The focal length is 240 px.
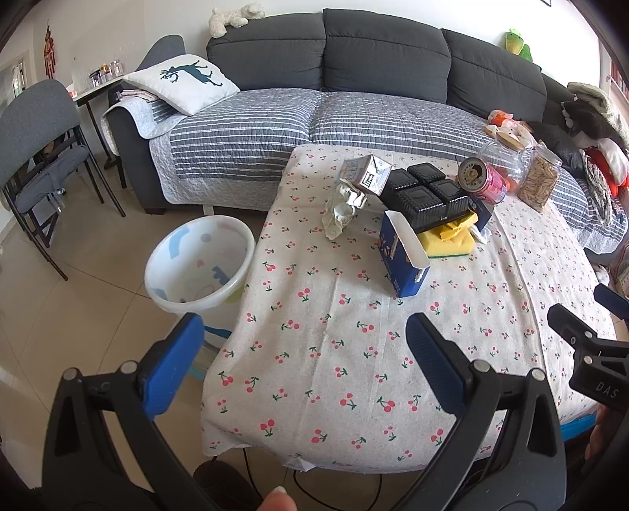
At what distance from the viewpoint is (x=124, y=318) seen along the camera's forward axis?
576 millimetres

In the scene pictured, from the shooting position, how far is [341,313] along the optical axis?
0.250m

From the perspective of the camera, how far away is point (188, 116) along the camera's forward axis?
2.124 ft

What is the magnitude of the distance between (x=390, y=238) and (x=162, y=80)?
2.866 feet

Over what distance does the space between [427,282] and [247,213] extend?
0.710 m

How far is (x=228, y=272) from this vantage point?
48.8 cm

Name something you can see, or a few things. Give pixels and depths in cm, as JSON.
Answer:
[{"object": "white bin", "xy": [198, 265], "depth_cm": 44.3}, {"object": "small carton", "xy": [366, 174], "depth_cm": 29.3}, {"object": "crumpled paper", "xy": [342, 206], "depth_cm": 30.8}]

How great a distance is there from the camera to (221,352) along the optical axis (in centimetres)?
22.5

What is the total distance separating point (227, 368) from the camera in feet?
0.703

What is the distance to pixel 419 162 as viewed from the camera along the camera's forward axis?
19.12 inches

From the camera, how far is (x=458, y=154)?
50.2 cm

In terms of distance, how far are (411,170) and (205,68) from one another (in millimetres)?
886

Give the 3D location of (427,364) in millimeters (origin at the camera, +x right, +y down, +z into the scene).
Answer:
(50, 48, 81)

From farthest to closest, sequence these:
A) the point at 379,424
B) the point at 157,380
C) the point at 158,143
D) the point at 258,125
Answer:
the point at 158,143 → the point at 258,125 → the point at 379,424 → the point at 157,380

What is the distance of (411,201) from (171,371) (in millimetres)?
288

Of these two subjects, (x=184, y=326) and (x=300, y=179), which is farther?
(x=300, y=179)

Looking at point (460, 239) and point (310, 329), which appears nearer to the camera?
point (310, 329)

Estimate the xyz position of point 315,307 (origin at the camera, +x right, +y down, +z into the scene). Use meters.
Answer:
(0.011, 0.066, 0.257)
